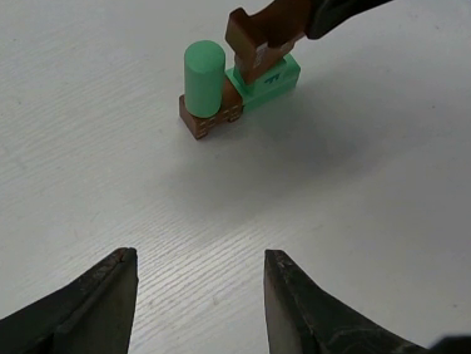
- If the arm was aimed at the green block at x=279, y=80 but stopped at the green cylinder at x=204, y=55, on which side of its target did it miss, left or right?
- Left
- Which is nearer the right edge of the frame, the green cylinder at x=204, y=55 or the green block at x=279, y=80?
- The green block
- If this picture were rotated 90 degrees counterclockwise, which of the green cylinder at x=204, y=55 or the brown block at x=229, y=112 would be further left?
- The green cylinder
